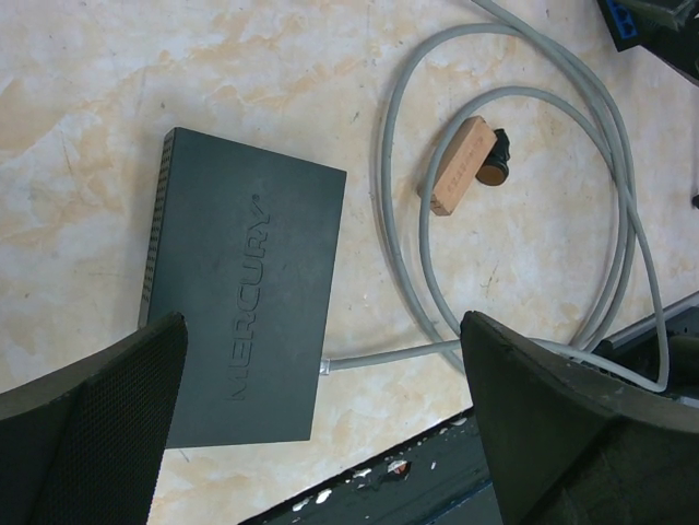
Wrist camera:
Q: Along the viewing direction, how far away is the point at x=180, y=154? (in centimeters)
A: 22.5cm.
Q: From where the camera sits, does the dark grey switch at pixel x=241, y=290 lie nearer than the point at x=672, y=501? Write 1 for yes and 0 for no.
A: 0
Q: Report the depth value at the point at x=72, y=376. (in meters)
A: 0.090m.
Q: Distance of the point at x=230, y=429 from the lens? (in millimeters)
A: 248mm.
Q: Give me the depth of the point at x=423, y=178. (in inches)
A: 13.4in.
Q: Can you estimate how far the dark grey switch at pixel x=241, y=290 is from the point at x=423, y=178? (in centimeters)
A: 16.3cm.
